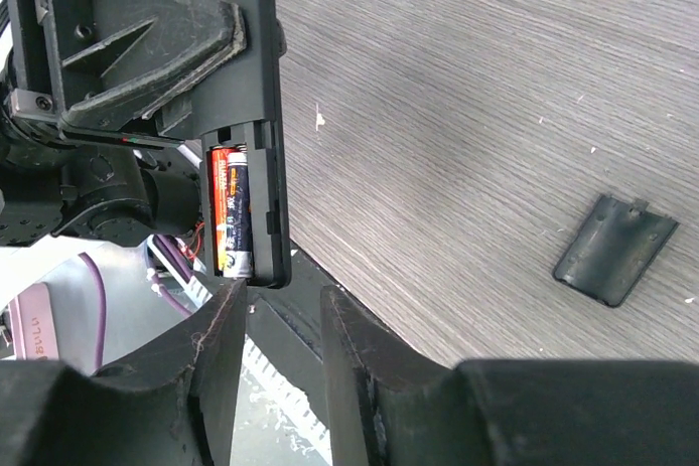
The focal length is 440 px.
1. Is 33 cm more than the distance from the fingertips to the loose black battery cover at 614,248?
Yes.
